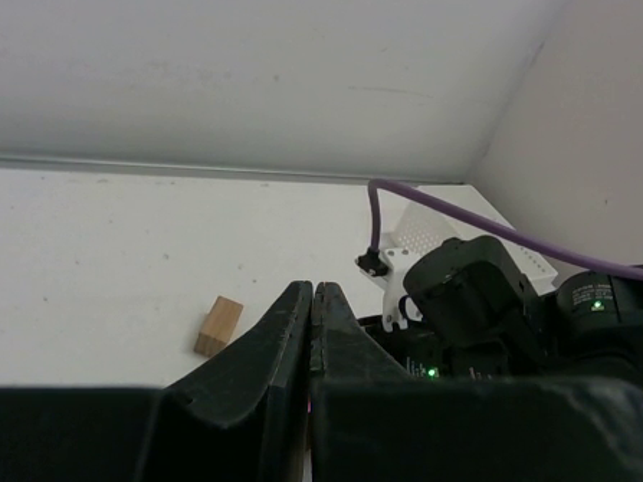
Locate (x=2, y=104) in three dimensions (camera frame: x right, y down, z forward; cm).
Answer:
(-40.0, -17.1, 70.4)

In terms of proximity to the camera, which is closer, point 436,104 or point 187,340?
point 187,340

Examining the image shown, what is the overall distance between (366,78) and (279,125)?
16.1cm

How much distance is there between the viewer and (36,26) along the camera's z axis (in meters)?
0.661

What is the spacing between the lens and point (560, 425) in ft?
0.105

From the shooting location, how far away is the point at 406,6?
0.845m

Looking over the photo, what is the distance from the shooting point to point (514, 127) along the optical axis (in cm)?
108.3

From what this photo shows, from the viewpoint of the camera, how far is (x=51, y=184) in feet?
2.242

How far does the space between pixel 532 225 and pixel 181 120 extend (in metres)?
0.666

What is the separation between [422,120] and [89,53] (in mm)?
574

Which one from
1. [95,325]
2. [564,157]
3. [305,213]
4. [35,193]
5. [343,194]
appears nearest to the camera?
[95,325]

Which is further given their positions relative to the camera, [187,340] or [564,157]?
[564,157]

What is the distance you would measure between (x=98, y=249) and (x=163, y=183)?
16.2 cm

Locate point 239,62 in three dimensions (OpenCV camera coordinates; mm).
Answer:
(-117, -255, 800)

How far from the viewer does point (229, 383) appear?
0.081 m

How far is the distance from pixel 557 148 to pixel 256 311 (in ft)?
2.177

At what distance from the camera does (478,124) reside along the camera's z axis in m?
1.092

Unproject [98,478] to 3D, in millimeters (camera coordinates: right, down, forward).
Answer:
(-12, 13, 31)

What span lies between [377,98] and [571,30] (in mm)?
365

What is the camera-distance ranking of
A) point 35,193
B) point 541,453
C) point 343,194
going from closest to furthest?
point 541,453 → point 35,193 → point 343,194

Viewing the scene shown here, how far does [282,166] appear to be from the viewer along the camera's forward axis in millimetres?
960

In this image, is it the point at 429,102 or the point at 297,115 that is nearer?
the point at 297,115

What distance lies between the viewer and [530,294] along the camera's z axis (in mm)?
375
